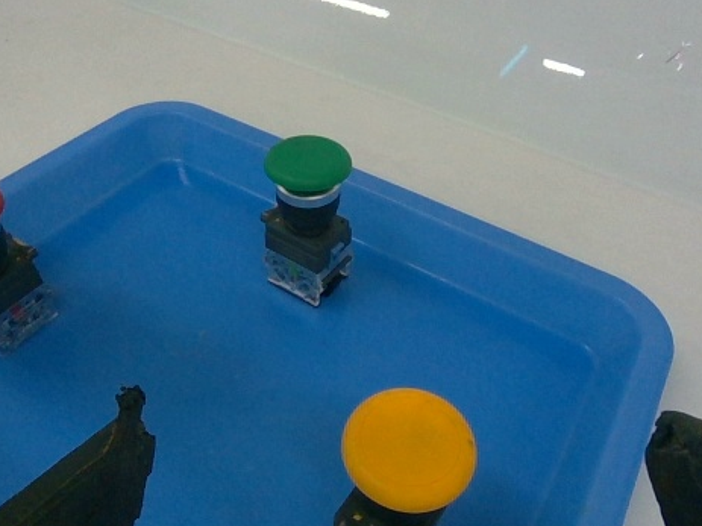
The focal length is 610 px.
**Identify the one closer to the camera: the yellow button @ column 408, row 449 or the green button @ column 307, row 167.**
The nearer one is the yellow button.

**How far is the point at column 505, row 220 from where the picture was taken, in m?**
Close to 0.366 m.

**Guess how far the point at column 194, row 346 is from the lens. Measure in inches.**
I'd say 11.0 in.

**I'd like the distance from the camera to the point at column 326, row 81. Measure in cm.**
Roughly 48.6 cm.

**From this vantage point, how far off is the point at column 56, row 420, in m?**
Depth: 0.248 m.

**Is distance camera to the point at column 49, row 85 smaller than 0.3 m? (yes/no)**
No.

